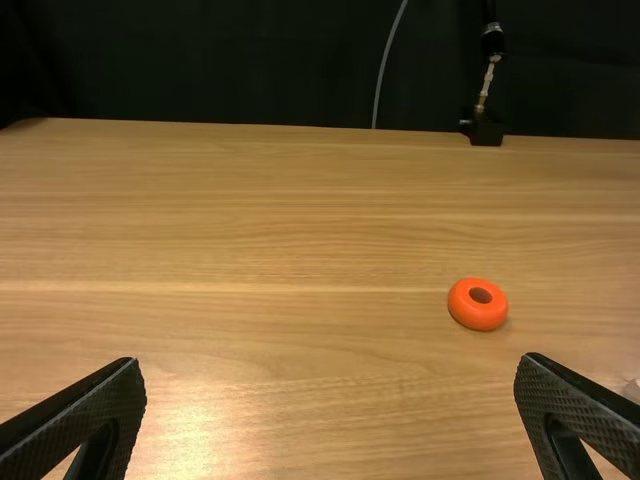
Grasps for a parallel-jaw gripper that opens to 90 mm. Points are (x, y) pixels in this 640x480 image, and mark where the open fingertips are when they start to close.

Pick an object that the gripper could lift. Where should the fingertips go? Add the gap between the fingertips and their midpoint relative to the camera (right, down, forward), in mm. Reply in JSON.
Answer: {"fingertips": [[433, 293], [518, 328]], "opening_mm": 65, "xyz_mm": [115, 55, 296]}

